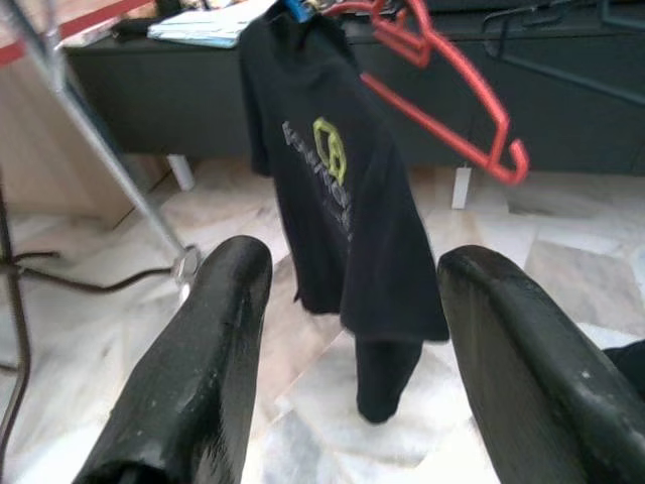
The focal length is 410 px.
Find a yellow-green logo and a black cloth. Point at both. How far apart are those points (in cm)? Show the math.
Yellow-green logo: at (333, 156), depth ≈ 41.7 cm
Black cloth: at (320, 138), depth ≈ 42.7 cm
Difference across the image ≈ 2.4 cm
Depth difference = 42.7 − 41.7 = 1.0 cm
Total distance = √(difference across the image² + depth difference²) = √(2.4² + 1.0²) = 2.6 cm
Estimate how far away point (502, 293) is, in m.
0.075
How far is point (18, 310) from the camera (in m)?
0.873
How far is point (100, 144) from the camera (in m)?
0.537
